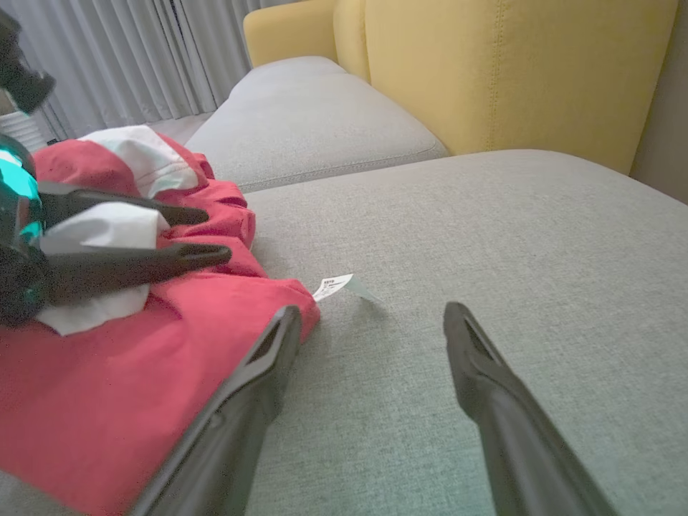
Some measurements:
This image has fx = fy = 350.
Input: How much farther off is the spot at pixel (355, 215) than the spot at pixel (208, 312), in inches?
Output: 6.9 inches
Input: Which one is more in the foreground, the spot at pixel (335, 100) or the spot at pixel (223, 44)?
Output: The spot at pixel (335, 100)
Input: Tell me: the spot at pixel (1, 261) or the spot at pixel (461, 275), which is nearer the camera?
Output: The spot at pixel (1, 261)
